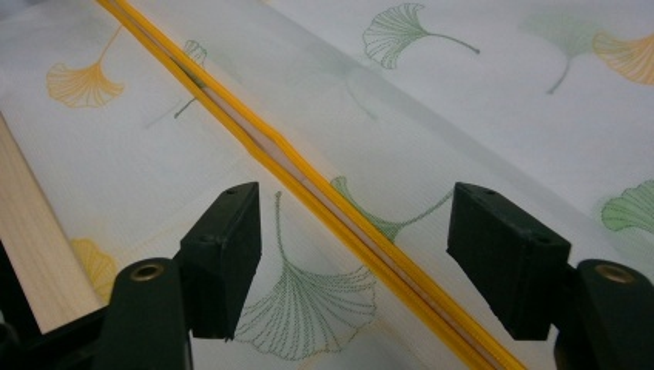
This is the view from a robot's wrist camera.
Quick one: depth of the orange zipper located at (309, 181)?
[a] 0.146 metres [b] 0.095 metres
a
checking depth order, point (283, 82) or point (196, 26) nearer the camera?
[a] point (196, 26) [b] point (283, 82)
b
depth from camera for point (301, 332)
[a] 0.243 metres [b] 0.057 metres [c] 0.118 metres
c
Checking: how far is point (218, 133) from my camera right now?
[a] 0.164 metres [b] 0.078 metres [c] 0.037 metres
a
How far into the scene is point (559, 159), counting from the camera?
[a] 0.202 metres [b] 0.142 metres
b
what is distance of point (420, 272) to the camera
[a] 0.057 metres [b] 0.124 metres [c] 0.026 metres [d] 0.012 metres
b
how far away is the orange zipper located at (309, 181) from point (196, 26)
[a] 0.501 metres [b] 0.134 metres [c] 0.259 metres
b
